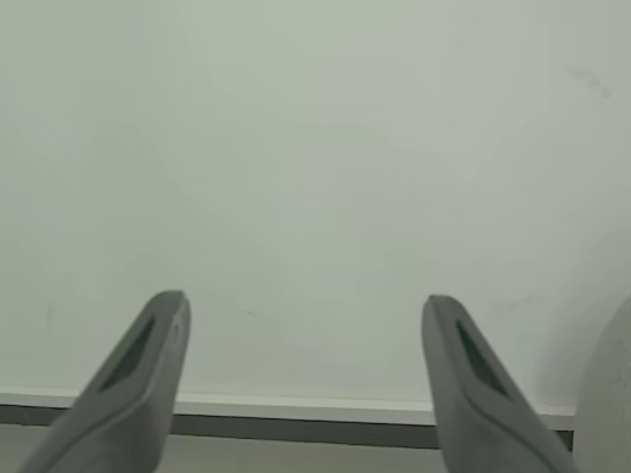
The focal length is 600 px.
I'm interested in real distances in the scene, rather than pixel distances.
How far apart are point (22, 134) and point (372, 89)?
37.9 centimetres

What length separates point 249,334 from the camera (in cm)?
69.8

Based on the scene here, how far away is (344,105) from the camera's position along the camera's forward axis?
1.811 ft

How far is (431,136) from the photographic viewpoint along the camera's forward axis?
548 millimetres

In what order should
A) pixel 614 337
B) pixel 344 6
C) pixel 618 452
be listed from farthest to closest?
pixel 344 6 > pixel 614 337 > pixel 618 452

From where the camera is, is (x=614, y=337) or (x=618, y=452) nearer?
(x=618, y=452)

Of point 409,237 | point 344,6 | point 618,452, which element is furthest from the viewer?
point 409,237

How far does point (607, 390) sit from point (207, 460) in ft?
1.696

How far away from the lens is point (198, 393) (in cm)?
75.6

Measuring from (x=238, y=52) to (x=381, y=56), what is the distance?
0.130 m

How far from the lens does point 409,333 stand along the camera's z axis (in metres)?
0.651

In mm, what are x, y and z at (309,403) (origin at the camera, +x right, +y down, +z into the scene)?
(-10, 206, 717)

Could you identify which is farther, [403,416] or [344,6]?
[403,416]

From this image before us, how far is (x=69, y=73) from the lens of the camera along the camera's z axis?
23.37 inches

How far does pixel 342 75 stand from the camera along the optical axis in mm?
541

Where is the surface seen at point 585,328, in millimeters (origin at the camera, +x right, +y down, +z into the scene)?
(276, 95, 602)

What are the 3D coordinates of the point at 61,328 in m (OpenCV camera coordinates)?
(-0.333, 0.120, 0.754)

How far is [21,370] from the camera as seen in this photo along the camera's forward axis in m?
0.807

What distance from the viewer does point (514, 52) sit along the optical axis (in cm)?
50.3

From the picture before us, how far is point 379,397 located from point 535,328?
0.657ft

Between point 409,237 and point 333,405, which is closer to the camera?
point 409,237

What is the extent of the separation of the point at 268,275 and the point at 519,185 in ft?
0.914

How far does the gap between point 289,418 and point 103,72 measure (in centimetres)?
45.2
